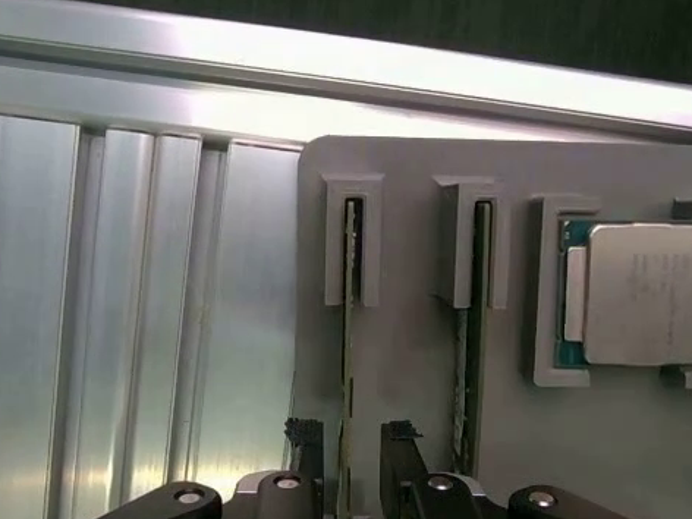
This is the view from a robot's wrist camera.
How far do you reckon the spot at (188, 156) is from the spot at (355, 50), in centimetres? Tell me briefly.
My estimate is 6.4 centimeters.

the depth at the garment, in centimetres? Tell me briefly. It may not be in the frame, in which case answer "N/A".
N/A

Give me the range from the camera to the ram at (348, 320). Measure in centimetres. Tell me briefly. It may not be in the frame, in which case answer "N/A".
Maybe 16.4 centimeters.

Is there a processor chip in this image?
yep

